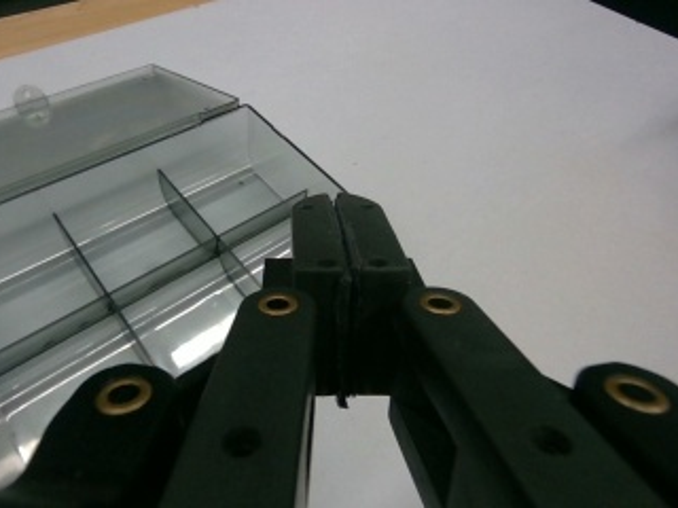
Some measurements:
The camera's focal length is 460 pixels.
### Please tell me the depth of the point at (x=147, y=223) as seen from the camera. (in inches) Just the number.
10

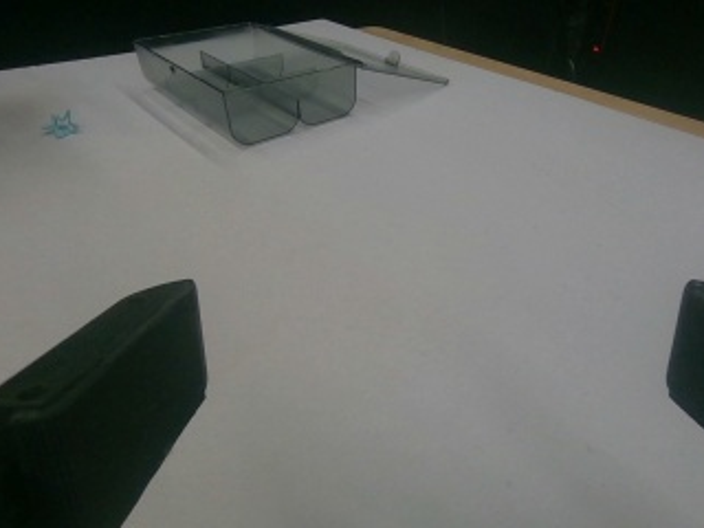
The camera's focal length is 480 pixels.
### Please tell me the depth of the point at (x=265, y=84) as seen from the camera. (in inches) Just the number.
14

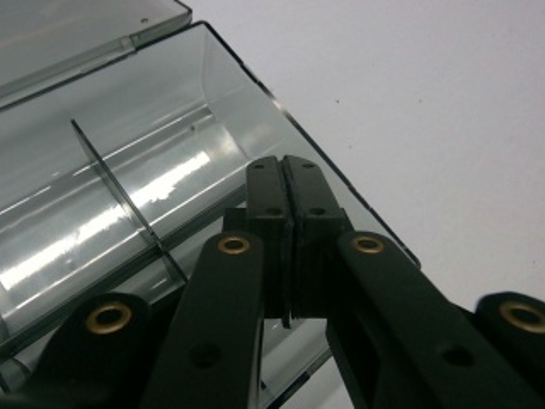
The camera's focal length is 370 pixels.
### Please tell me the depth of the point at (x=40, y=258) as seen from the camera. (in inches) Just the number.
5

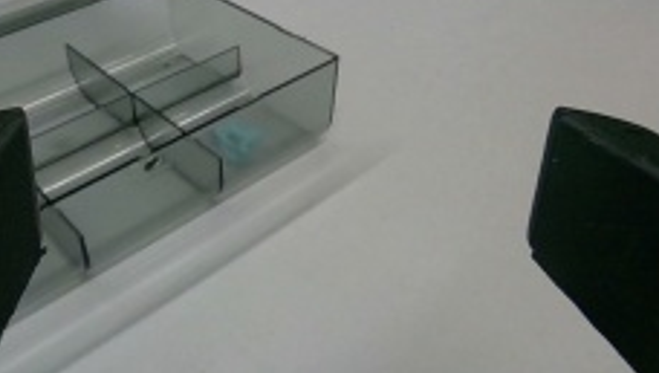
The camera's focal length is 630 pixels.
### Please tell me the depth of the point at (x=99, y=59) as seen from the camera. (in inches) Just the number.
12

